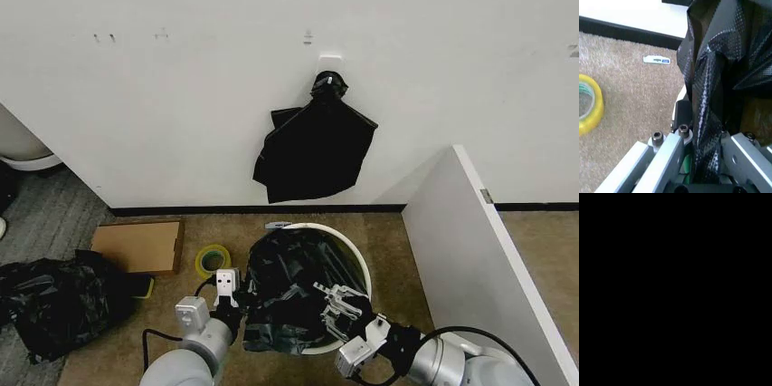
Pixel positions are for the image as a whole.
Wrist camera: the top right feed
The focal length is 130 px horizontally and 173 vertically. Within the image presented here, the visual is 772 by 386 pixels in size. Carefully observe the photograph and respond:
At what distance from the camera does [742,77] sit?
10.6cm

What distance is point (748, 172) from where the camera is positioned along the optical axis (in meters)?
0.068

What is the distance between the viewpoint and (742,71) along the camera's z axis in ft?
0.347

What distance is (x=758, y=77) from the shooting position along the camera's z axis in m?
0.103

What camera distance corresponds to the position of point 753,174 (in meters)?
0.064

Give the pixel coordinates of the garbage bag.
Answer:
[714, 76]

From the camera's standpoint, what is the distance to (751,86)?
0.107m
